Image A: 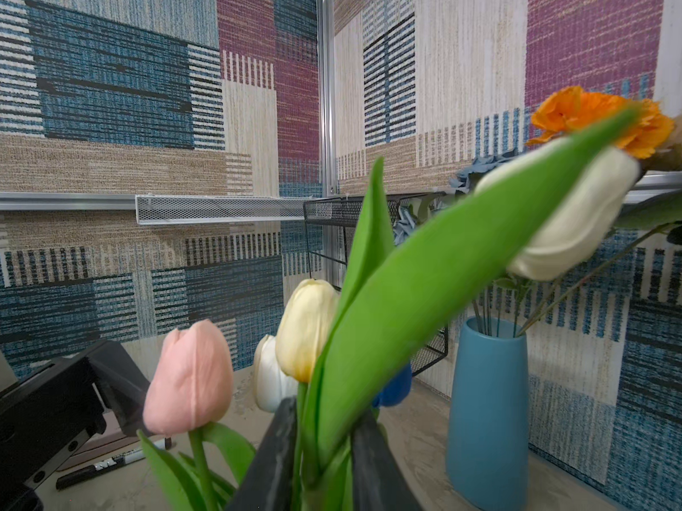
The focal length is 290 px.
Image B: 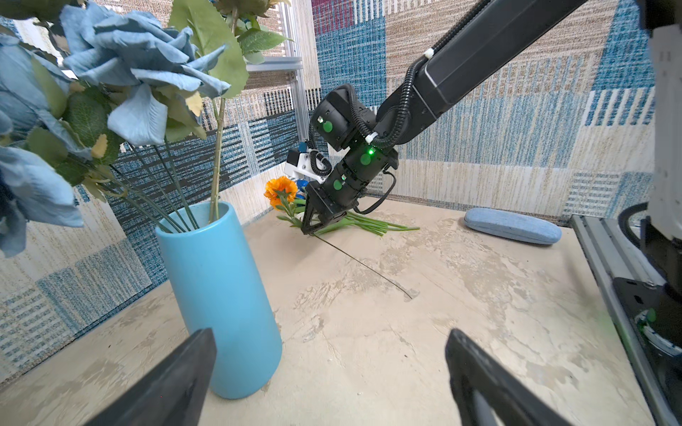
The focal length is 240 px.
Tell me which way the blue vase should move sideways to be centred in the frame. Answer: right
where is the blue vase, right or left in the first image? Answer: right
